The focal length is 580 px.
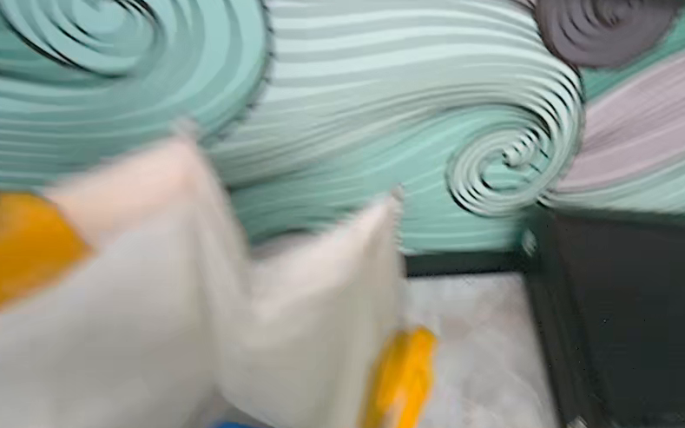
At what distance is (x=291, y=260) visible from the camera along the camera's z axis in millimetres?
242

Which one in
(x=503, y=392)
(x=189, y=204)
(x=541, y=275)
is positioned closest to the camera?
(x=189, y=204)

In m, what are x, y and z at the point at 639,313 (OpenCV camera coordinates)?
(0.240, 0.075, 0.431)

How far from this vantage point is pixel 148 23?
37.6cm

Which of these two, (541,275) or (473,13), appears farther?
(541,275)

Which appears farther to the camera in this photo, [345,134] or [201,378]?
[345,134]

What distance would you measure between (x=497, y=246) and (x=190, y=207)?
349mm

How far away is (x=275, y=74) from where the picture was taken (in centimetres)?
40.9

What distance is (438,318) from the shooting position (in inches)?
19.10

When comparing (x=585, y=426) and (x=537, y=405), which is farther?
(x=537, y=405)

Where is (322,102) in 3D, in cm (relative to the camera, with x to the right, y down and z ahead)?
(-0.9, -7.0, 42.7)

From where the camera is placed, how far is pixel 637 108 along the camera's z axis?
18.48 inches

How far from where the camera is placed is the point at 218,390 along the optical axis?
0.397 metres

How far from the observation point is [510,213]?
53.6cm

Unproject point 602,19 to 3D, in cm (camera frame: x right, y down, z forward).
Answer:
(18.6, -13.0, 40.6)

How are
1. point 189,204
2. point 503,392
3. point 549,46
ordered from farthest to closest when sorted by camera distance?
point 503,392 → point 549,46 → point 189,204

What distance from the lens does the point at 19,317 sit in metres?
0.250

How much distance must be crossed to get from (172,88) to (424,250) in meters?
0.243

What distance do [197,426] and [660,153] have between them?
447 mm

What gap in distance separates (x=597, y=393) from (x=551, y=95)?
218 mm

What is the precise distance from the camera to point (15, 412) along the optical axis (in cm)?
28.0

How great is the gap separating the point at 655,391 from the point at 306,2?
0.346m

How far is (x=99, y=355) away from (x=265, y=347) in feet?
0.257
